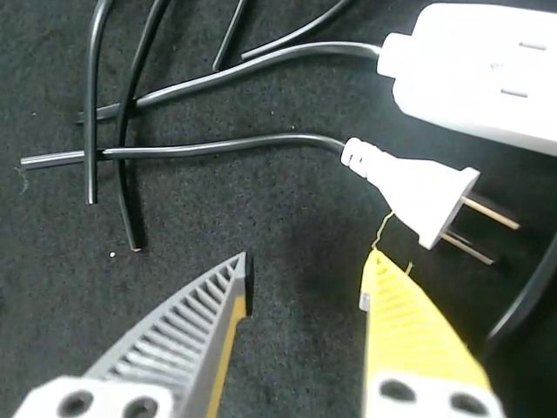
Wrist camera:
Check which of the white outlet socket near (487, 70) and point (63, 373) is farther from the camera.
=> Point (63, 373) is more distant.
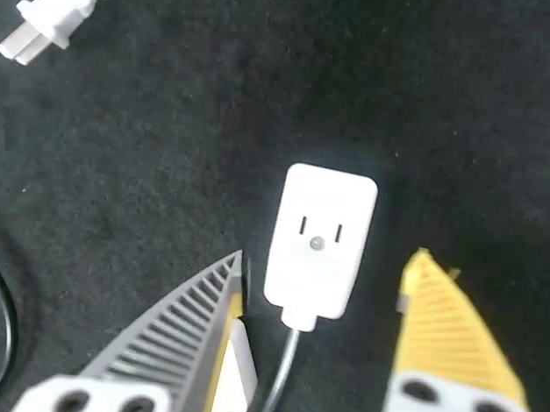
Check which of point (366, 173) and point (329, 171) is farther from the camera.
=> Point (366, 173) is more distant.
